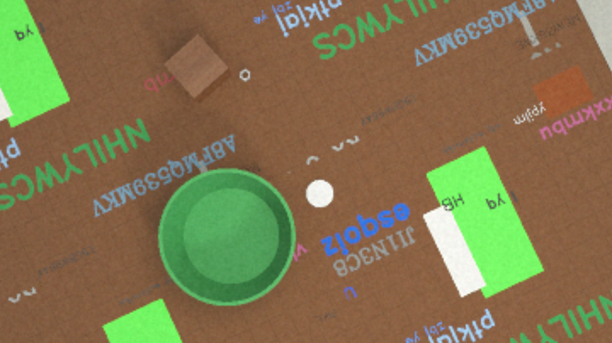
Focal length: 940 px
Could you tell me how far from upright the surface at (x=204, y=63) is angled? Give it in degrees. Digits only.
90
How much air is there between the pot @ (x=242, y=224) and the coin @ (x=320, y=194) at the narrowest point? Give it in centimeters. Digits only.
3.1
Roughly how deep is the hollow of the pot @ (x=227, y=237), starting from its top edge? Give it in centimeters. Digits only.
4.7
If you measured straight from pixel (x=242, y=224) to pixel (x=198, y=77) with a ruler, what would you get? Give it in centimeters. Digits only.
14.4
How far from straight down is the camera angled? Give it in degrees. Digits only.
3
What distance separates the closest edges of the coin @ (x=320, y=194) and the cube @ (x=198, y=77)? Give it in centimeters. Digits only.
12.7
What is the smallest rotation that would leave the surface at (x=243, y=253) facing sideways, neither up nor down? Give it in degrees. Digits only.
90
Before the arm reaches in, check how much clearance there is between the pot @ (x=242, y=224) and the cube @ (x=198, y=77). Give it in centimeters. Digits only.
6.9
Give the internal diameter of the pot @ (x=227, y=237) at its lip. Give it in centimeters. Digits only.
11.5
